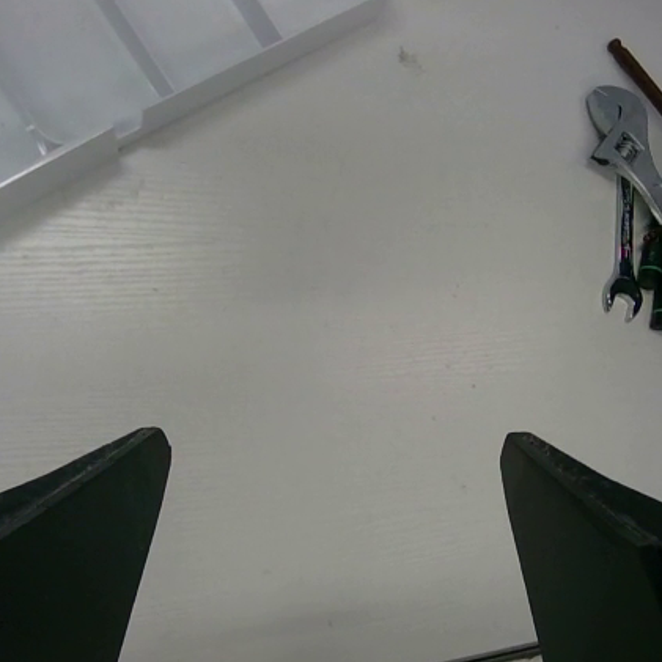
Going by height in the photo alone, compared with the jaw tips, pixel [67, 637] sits lower.
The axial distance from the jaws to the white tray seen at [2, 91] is 0.274 meters.
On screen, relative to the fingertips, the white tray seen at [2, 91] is higher.
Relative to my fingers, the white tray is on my left.
